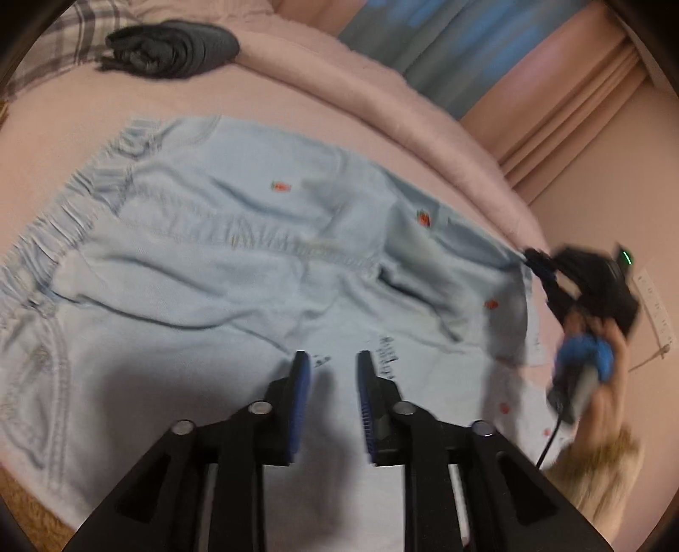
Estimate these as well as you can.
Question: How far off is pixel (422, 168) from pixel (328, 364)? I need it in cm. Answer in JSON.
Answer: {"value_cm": 50.5}

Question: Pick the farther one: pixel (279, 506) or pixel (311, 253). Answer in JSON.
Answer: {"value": "pixel (311, 253)"}

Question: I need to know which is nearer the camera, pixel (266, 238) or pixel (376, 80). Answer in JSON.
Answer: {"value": "pixel (266, 238)"}

